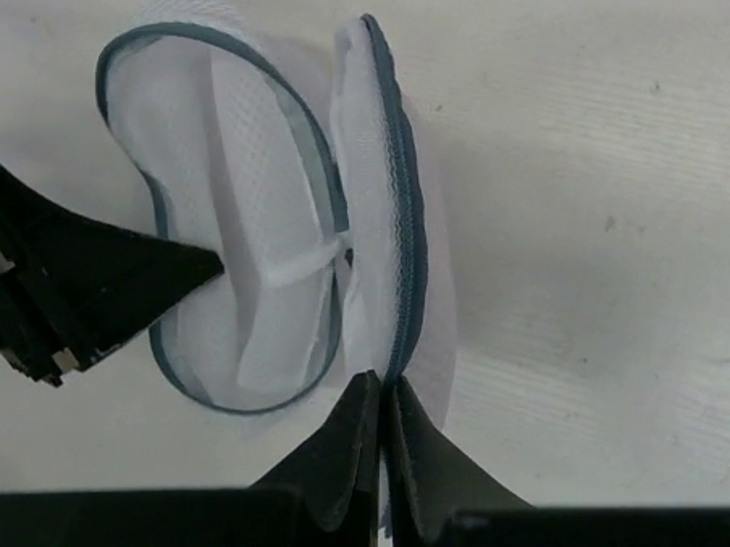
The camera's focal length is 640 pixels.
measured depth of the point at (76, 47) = 39.0 cm
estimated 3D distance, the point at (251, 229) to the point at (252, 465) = 15.1 cm
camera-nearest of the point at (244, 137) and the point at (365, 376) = the point at (365, 376)
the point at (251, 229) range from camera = 31.9 cm
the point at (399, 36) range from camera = 32.6 cm
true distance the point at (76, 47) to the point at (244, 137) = 15.9 cm
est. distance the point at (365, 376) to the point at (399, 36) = 23.6 cm
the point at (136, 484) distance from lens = 41.2 cm
